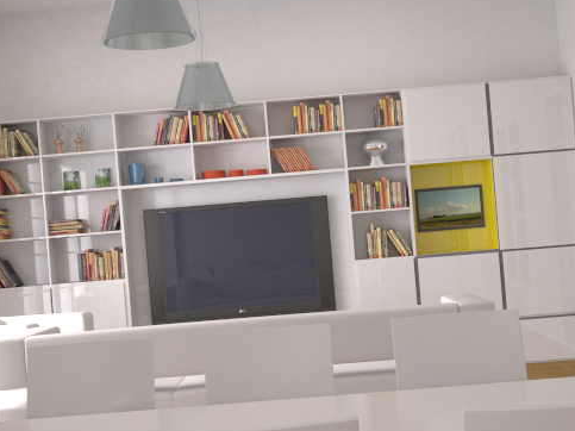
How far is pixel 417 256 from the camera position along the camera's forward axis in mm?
9220

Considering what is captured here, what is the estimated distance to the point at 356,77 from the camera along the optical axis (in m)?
9.63

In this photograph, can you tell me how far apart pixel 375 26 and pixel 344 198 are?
5.23 feet

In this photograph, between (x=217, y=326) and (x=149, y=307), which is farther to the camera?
(x=149, y=307)

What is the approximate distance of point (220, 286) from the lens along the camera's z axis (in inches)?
372

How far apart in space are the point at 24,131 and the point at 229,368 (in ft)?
20.2

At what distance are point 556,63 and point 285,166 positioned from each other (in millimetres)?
2655

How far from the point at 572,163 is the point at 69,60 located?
461 cm

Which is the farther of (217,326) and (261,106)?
(261,106)

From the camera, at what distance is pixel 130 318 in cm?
928

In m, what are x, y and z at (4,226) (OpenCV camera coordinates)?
(-2.53, 0.10, 9.46)

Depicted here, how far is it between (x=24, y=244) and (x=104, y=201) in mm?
823

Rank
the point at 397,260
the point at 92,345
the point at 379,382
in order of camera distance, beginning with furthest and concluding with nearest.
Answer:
the point at 397,260 > the point at 379,382 > the point at 92,345

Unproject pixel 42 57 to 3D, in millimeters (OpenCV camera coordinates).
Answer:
(-2244, -1443, 9719)

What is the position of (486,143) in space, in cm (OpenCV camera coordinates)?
(173, -63, 920)

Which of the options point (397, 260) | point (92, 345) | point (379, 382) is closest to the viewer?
point (92, 345)

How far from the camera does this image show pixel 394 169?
9.52 metres

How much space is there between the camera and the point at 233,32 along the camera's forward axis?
967cm

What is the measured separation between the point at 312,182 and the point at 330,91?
859mm

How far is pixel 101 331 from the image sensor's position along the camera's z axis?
5.46 metres

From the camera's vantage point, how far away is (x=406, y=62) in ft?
31.6

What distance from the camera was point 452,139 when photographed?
9216 mm

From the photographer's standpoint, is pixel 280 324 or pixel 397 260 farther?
pixel 397 260
